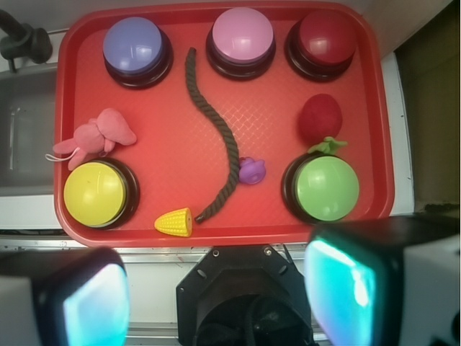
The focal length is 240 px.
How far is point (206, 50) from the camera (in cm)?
29.6
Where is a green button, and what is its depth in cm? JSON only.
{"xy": [325, 186], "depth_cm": 25.3}
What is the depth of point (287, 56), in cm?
29.6
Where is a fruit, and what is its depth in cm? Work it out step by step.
Position in the image: (320, 118)
Endpoints: (297, 126), (340, 110)
Size in pixels = √((340 - 297)² + (126 - 110)²) = 46 px
Real size ≈ 4.9 cm
Distance from the camera = focal length · real size / size in pixels = 240 · 4.9 / 46 = 25.6 cm
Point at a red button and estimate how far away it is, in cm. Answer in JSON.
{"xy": [325, 37], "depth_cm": 26.6}
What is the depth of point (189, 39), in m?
0.30
